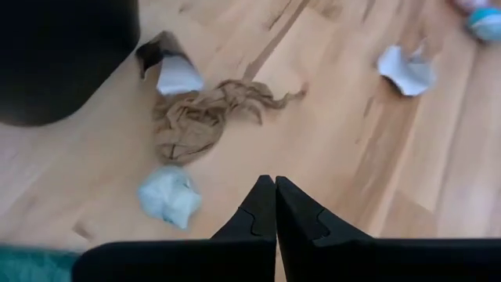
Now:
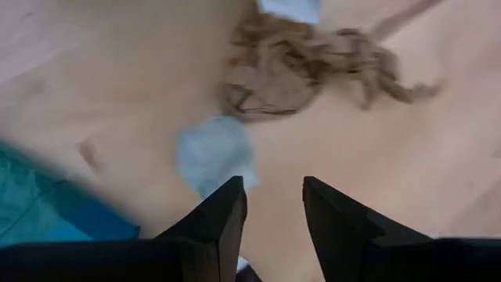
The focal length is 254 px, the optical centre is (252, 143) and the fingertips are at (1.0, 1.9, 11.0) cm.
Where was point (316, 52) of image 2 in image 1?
[203, 104]
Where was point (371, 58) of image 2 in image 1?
[248, 91]
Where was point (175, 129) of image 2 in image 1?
[134, 187]
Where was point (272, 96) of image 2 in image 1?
[190, 141]
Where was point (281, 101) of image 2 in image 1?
[197, 142]
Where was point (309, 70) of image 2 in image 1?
[210, 115]
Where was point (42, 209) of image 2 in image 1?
[62, 274]
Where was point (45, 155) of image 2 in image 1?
[52, 243]
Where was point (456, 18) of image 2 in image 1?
[295, 45]
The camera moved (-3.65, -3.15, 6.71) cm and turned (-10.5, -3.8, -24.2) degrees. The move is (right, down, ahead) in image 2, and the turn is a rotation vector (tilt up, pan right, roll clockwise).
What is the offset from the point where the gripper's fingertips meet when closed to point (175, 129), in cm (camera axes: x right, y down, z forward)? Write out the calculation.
In image 1: (134, 187)
Lens distortion: small
With the camera's turn undone = (134, 187) rotated by (10.5, 3.8, 24.2) degrees = (155, 94)
Parallax in y = 94 - 129 = -35 px
Pixels from centre = 94 - 143 = -49 px
Depth = (focal length · move down - pixels from centre · move ahead) / parallax = (254 · (-3.15) - (-49) · 6.71) / (-35) = (-800.1 - (-328.79)) / (-35) = -471.31 / (-35) = 13.5 cm
Right of the camera = (x - centre x) · depth / focal length = (175 - 252) · 13.5 / 254 = -4.1 cm
Down from the camera = (y - centre y) · depth / focal length = (129 - 143) · 13.5 / 254 = -0.7 cm
Offset = (right, down, depth) - fingertips = (-4.1, -0.7, 13.5) - (1.0, 1.9, 11.0) = (-5.1, -2.6, 2.5) cm
Between the fingers? no
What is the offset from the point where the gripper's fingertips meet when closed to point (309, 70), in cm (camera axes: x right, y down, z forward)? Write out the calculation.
In image 1: (210, 115)
Lens distortion: small
With the camera's turn undone = (210, 115) rotated by (10.5, 3.8, 24.2) degrees = (251, 56)
Parallax in x = 251 - 309 = -58 px
Pixels from centre = 251 - 252 = -1 px
Depth = (focal length · move right - pixels from centre · move ahead) / parallax = (254 · (-3.65) - (-1) · 6.71) / (-58) = (-927.1 - (-6.71)) / (-58) = -920.39 / (-58) = 15.9 cm
Right of the camera = (x - centre x) · depth / focal length = (309 - 252) · 15.9 / 254 = 3.6 cm
Down from the camera = (y - centre y) · depth / focal length = (70 - 143) · 15.9 / 254 = -4.6 cm
Offset = (right, down, depth) - fingertips = (3.6, -4.6, 15.9) - (1.0, 1.9, 11.0) = (2.6, -6.5, 4.9) cm
Between the fingers? no
